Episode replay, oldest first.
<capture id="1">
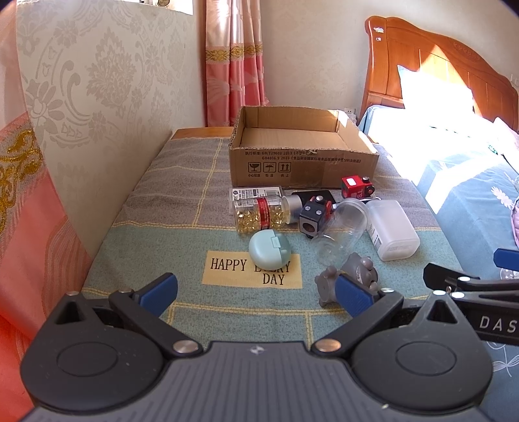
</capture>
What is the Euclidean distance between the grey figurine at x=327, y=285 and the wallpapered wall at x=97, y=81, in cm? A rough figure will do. approx. 41 centimetres
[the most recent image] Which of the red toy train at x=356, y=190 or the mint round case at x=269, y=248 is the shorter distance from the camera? the mint round case
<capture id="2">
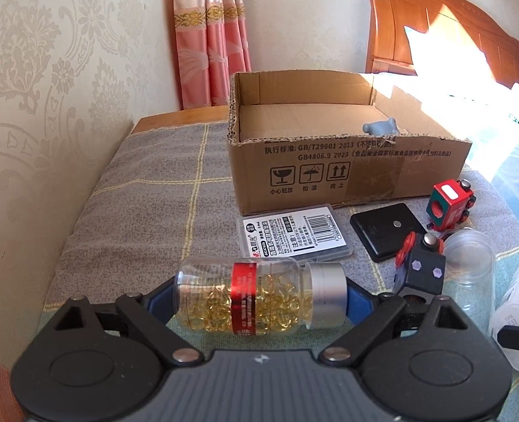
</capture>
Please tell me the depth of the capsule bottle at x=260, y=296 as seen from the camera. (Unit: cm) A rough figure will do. approx. 12 centimetres
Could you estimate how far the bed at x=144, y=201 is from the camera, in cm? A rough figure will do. approx. 25 centimetres
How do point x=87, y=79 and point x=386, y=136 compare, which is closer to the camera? point x=386, y=136
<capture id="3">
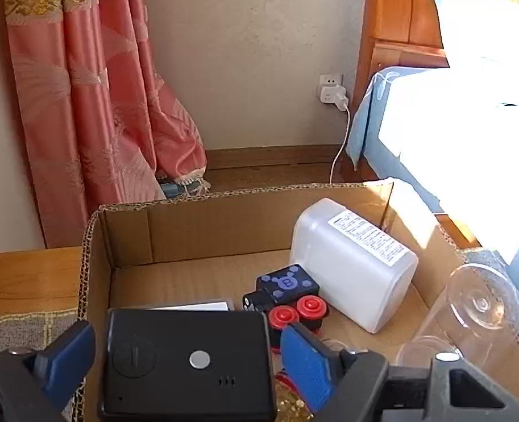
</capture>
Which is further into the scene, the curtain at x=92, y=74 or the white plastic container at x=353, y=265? the curtain
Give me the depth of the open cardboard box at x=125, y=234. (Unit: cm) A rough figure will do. approx. 30 centimetres
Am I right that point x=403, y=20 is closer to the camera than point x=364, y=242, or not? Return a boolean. false
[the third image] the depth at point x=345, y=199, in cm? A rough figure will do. approx. 34 centimetres
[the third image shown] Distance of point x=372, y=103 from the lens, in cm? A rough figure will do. approx. 123 centimetres
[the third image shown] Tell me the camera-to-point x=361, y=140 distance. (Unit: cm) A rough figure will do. approx. 129 centimetres
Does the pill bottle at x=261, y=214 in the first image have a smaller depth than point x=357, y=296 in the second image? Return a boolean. false
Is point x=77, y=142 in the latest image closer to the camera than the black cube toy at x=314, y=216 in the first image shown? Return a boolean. false
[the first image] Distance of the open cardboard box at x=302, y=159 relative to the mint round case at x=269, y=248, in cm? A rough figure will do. approx. 16 centimetres
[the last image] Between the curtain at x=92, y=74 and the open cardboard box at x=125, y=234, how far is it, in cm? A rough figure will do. approx. 47 centimetres
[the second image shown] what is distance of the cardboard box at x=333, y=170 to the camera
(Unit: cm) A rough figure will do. approx. 21 centimetres
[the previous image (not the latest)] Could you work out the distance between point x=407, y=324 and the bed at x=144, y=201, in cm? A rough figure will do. approx. 25 centimetres
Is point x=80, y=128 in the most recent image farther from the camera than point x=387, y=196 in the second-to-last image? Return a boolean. true
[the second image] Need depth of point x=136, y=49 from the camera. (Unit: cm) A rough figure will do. approx. 41 centimetres
